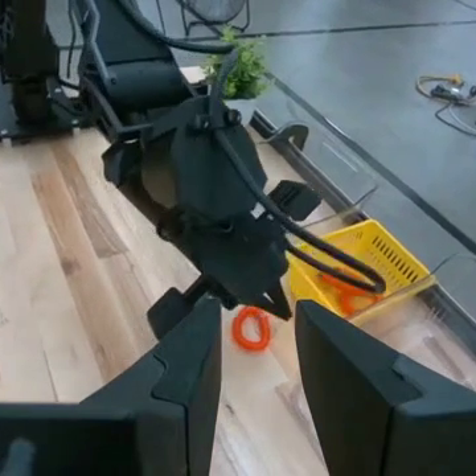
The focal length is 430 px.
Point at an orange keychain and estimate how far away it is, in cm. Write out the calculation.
Position in the image: (253, 345)
Opposite edges: (232, 329), (269, 329)
Span in the image = 269 − 232 = 37 px
Actual span ≈ 4.2 cm
Distance from the camera = focal length × actual span / span in the image = 430 × 4.2 / 37 = 48.8 cm
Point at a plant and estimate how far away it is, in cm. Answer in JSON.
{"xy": [245, 85], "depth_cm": 70.1}
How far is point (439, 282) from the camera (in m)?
0.501
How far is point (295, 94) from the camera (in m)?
2.881
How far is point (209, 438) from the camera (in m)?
0.082
